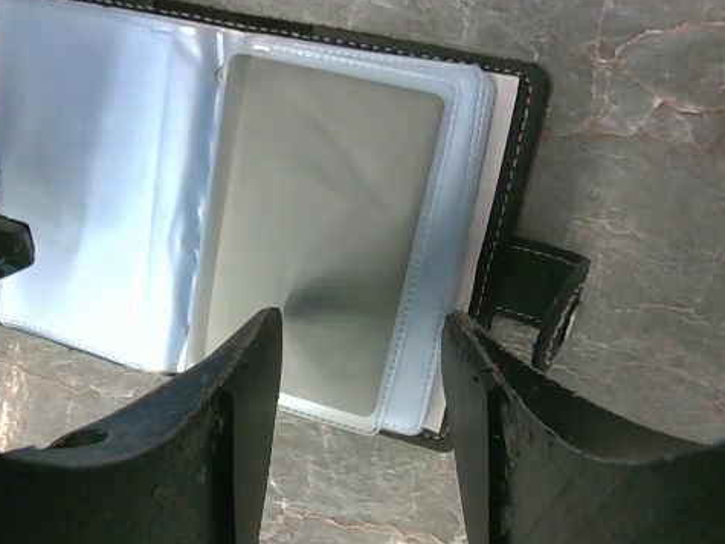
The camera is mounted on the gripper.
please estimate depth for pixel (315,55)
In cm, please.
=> 14.3 centimetres
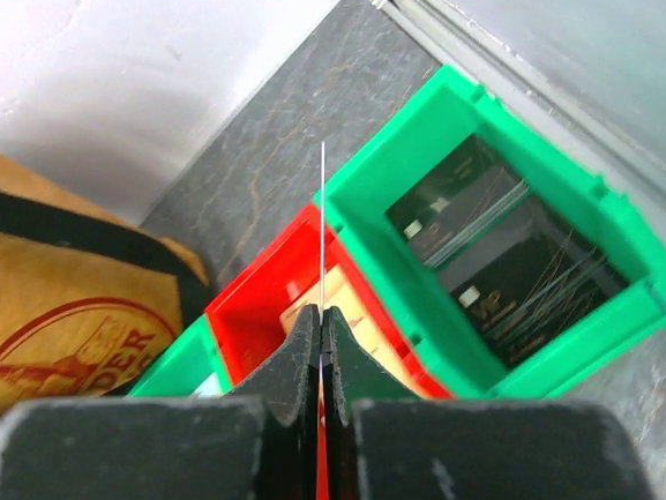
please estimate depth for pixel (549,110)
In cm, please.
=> 34.3 centimetres
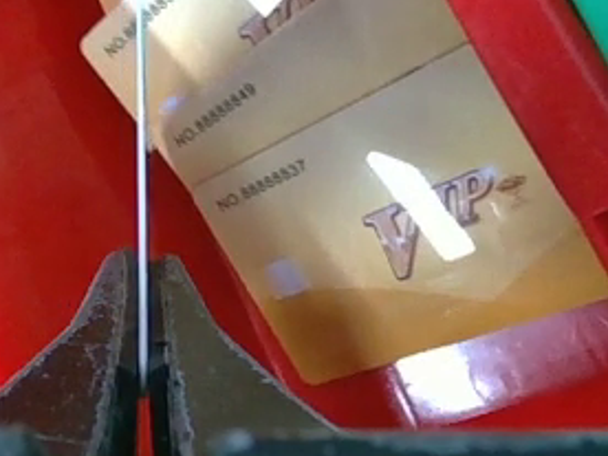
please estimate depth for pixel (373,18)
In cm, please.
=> 16.5 centimetres
